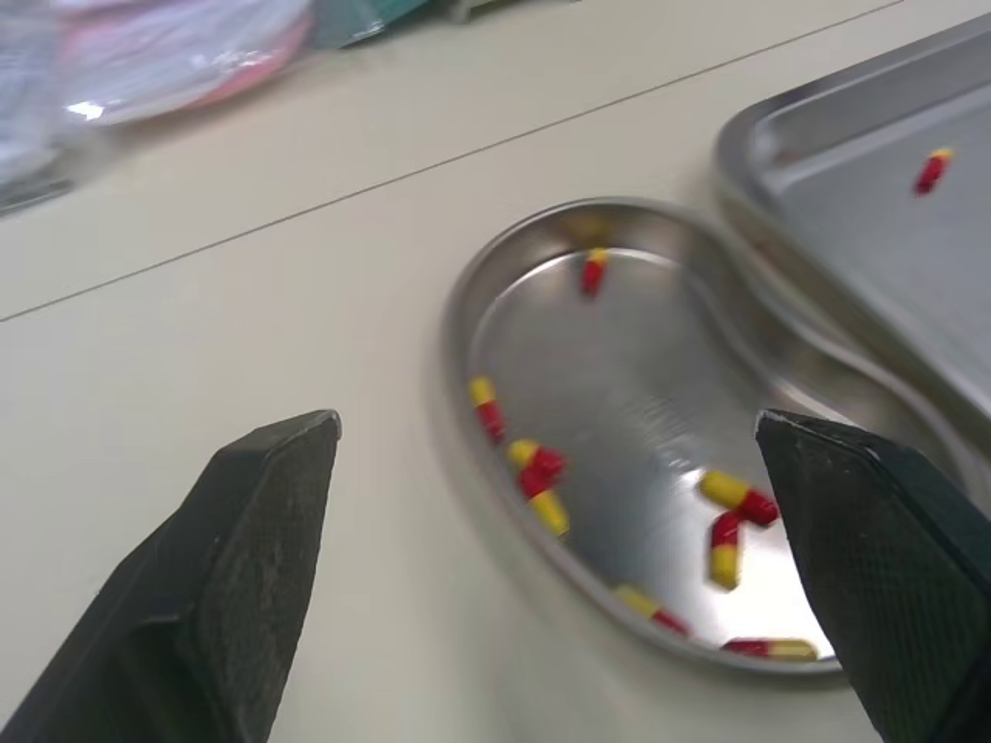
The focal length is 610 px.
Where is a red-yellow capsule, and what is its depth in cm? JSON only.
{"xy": [627, 595], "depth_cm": 16.5}
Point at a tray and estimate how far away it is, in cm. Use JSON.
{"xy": [644, 380], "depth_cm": 20.9}
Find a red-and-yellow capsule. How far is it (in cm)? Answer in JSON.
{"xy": [728, 491], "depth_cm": 18.1}
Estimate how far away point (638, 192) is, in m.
0.263
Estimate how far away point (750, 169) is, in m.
0.235
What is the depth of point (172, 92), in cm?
31.6
